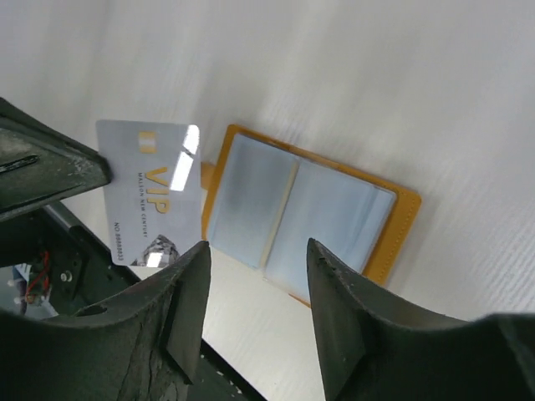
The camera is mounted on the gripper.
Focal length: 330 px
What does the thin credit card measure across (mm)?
54 mm.
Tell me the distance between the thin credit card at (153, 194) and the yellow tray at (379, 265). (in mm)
142 mm.
